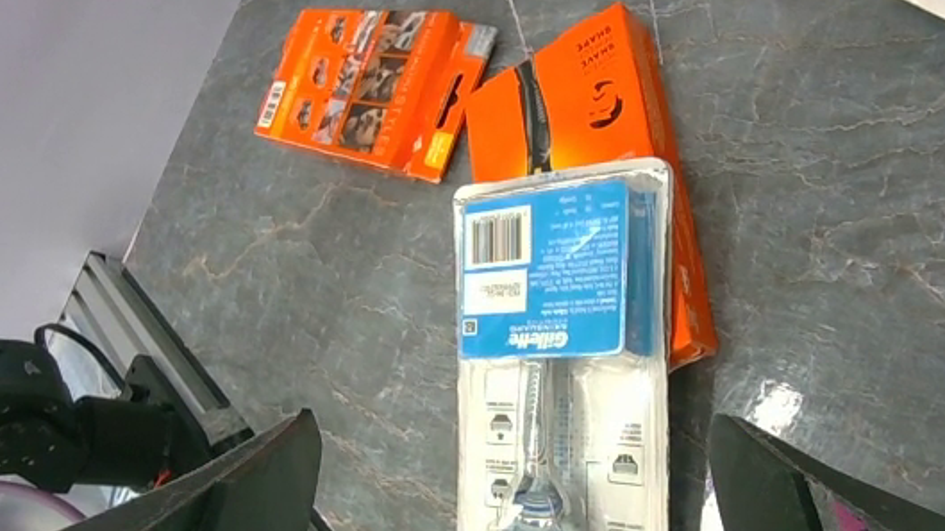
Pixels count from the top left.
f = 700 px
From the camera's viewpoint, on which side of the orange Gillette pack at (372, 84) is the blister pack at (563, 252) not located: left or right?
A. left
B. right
A. left
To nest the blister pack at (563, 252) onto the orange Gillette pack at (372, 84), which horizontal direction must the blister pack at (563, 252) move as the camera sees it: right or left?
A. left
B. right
A. left
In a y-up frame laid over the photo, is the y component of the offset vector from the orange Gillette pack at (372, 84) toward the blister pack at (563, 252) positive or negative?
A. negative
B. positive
A. negative
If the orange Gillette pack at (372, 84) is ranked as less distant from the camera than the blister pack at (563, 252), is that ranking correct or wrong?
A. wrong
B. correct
A. wrong
